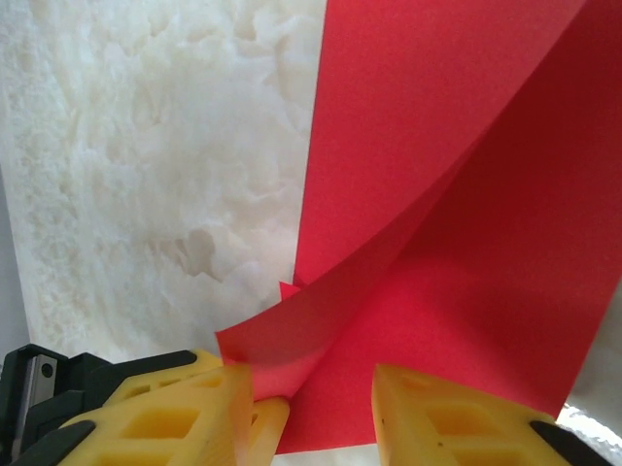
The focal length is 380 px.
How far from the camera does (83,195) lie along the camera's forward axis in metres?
0.305

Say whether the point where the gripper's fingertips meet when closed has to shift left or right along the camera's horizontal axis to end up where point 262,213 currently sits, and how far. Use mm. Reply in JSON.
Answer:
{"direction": "left", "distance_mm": 21}

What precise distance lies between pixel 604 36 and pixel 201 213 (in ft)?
0.537

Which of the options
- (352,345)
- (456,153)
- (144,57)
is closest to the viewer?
(456,153)

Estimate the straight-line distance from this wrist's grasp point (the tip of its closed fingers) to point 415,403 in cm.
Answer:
3.1

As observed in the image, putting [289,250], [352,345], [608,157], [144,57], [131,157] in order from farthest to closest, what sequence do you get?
[131,157] → [144,57] → [289,250] → [352,345] → [608,157]

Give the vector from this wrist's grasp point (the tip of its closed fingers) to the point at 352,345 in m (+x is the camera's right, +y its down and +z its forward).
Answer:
(0.013, 0.000, 0.030)

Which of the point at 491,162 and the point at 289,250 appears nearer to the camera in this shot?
the point at 491,162

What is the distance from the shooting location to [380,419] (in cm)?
8.5

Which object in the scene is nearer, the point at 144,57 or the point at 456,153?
the point at 456,153

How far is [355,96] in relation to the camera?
117 mm

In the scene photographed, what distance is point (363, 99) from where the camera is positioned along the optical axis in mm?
115

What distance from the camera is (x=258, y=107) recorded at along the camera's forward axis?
0.151m

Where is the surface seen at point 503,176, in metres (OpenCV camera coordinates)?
(0.045, -0.014, 0.090)

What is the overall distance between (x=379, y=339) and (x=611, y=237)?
0.065m

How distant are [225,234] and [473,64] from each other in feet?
0.411

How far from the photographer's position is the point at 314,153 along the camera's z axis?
0.439 feet

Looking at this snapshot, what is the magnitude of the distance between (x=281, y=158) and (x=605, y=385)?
11.9 cm

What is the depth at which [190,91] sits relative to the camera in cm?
18.1

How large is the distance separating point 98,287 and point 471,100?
0.318 metres

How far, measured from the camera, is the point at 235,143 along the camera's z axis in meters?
0.164

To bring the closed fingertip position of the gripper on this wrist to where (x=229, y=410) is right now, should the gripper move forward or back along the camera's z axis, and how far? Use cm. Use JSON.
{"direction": "back", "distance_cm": 2.1}

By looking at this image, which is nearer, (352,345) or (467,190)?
(467,190)

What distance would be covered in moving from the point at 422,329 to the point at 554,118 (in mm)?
62

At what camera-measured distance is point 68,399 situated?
0.486 ft

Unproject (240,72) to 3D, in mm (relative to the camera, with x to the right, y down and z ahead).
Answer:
(-29, -67, 155)

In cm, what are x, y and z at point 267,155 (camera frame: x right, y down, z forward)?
(-1.7, -3.2, 15.2)
